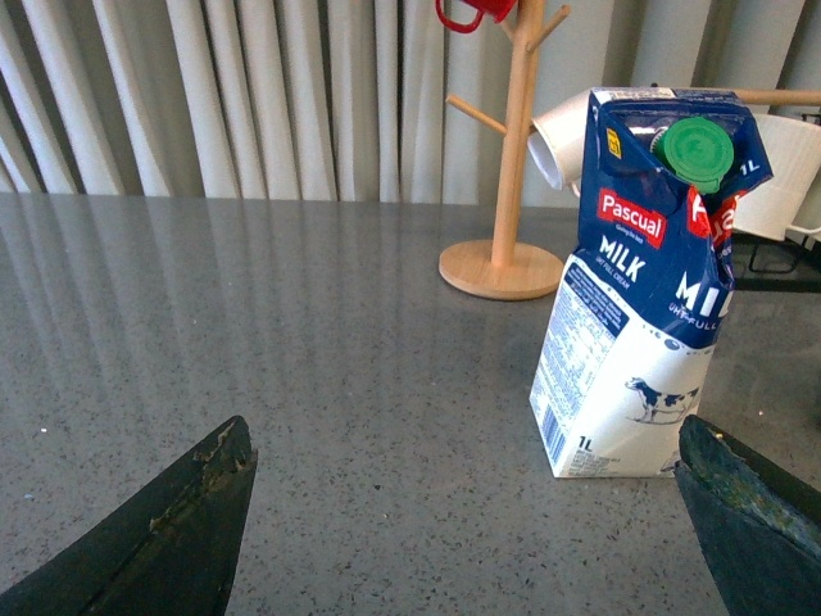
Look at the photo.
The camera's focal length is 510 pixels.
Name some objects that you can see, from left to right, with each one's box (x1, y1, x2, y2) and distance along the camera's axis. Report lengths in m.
white curtain: [0, 0, 821, 205]; 0.649 m
wooden mug tree: [439, 0, 570, 300]; 0.511 m
white mug: [527, 90, 590, 190]; 0.430 m
blue and white milk carton: [530, 89, 771, 477]; 0.232 m
white mug: [734, 114, 821, 241]; 0.426 m

